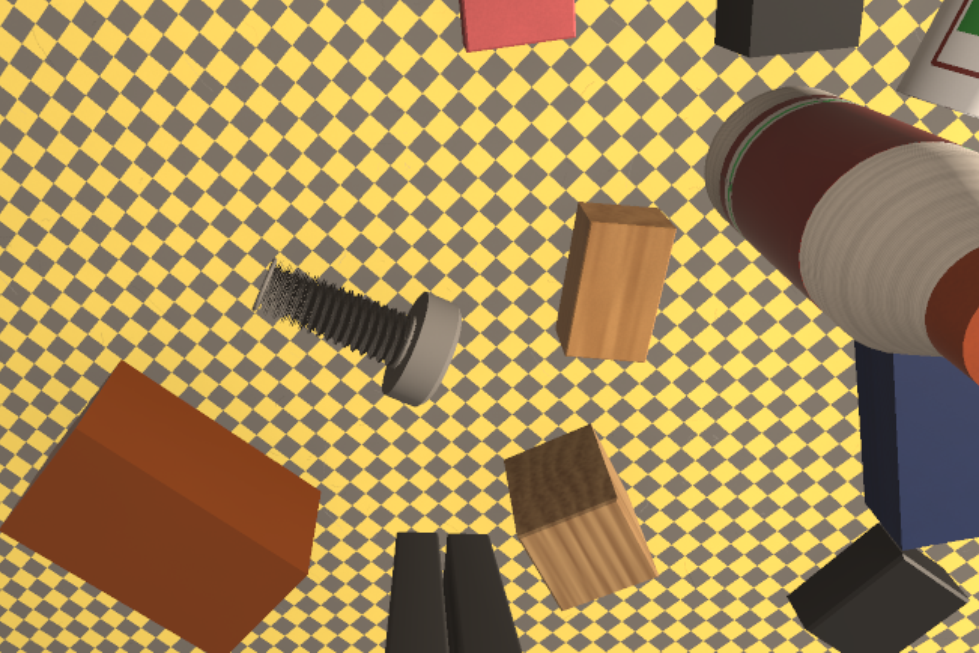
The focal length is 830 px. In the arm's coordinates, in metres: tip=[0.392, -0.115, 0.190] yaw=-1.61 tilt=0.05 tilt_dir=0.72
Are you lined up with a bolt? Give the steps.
Bolt: pixel (372, 328)
Going straight down, the gripper lands at: (421, 166)
Error right in the picture ≈ -0.014 m
Error up in the picture ≈ -0.049 m
Picture right, in the arm's axes = (cos(yaw), sin(yaw)) = (cos(-1.61), sin(-1.61)) = (-0.039, -0.999)
Picture up, in the arm's axes = (-sin(yaw), cos(yaw)) = (0.999, -0.039)
Move = error right × picture right + error up × picture up = -0.014 × (-0.039, -0.999) + (-0.049) × (0.999, -0.039) = (-0.048, 0.016) m
Target = tip + move = (0.392, -0.115) + (-0.048, 0.016) = (0.344, -0.099) m
Distance to move = √((-0.048)² + 0.016²) = 0.051 m
Lined up (within 0.02 m)? 0.051 ≥ 0.02, so no
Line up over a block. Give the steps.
Block: pixel (614, 280)
Going straight down, the gripper lands at: (421, 166)
Error right in the picture ≈ 0.063 m
Error up in the picture ≈ -0.030 m
Picture right, in the arm's axes = (cos(yaw), sin(yaw)) = (cos(-1.61), sin(-1.61)) = (-0.039, -0.999)
Picture up, in the arm's axes = (-sin(yaw), cos(yaw)) = (0.999, -0.039)
Move = error right × picture right + error up × picture up = 0.063 × (-0.039, -0.999) + (-0.030) × (0.999, -0.039) = (-0.032, -0.062) m
Target = tip + move = (0.392, -0.115) + (-0.032, -0.062) = (0.360, -0.177) m
Distance to move = √((-0.032)² + (-0.062)²) = 0.070 m
Already lined up (within 0.02 m)? 0.070 ≥ 0.02, so no
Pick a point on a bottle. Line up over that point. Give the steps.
Bottle: pixel (871, 223)
Going straight down, the gripper lands at: (421, 166)
Error right in the picture ≈ 0.097 m
Error up in the picture ≈ 0.016 m (measured in the arm's xy plane; from this camera angle, the point appears below the landing spot)
Picture right, in the arm's axes = (cos(yaw), sin(yaw)) = (cos(-1.61), sin(-1.61)) = (-0.039, -0.999)
Picture up, in the arm's axes = (-sin(yaw), cos(yaw)) = (0.999, -0.039)
Move = error right × picture right + error up × picture up = 0.097 × (-0.039, -0.999) + 0.016 × (0.999, -0.039) = (0.012, -0.098) m
Target = tip + move = (0.392, -0.115) + (0.012, -0.098) = (0.404, -0.213) m
Distance to move = √(0.012² + (-0.098)²) = 0.099 m
Already lined up (within 0.02 m)? 0.099 ≥ 0.02, so no
